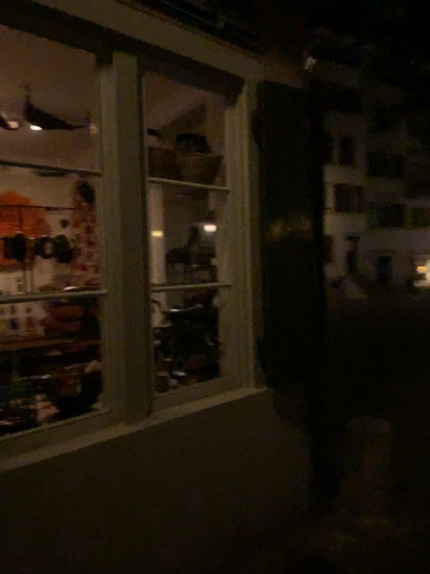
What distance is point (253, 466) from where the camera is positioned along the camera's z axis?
239cm

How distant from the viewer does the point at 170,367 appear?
2.35m

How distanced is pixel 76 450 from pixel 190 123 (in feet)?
7.94

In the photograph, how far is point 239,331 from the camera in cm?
243

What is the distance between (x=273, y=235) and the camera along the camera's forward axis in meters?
2.42

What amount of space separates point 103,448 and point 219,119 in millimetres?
2031

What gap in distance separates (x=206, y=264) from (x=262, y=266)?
1.17 ft

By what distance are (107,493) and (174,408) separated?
0.45 m

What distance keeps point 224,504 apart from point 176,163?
63.5 inches

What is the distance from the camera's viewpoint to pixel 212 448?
7.19 feet

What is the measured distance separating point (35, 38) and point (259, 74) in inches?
44.4

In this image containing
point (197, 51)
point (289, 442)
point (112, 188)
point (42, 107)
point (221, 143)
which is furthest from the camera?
point (42, 107)

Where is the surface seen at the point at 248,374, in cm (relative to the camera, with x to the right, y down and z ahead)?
(17, 47, 243)

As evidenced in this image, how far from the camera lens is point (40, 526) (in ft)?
5.29

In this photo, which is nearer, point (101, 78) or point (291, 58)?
point (101, 78)

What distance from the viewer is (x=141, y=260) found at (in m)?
1.96

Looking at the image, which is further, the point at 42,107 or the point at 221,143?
the point at 42,107

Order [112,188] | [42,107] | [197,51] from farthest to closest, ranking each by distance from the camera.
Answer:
[42,107], [197,51], [112,188]

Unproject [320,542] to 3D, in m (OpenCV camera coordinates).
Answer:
(0.53, 1.30, 2.40)

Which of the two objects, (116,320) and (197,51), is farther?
(197,51)

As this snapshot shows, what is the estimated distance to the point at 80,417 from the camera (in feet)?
6.24

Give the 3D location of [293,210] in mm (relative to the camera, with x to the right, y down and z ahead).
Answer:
(410, -361, 2486)

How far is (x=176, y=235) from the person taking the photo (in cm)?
356
